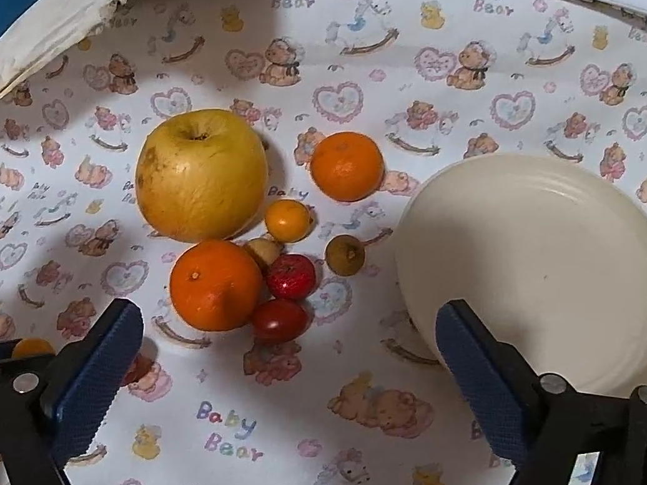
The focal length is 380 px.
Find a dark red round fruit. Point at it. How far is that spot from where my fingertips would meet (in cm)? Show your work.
Where the fingertips would meet: pixel (293, 300), depth ≈ 12.9 cm
Dark red round fruit: pixel (277, 321), depth ≈ 18.6 cm
Forward = object depth − fingertip depth = 18.6 − 12.9 = 5.7 cm
Right of the fingertips ≈ -0.7 cm
Down from the fingertips ≈ 2.7 cm
Total distance = √(forward² + right² + down²) = √(5.7² + (-0.7)² + 2.7²) = 6.3 cm
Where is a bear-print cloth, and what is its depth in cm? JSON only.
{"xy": [232, 450], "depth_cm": 14.9}
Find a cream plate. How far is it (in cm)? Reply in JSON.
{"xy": [555, 259], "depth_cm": 19.8}
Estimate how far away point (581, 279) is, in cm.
18.3
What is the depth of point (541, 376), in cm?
6.6
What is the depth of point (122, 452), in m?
0.15
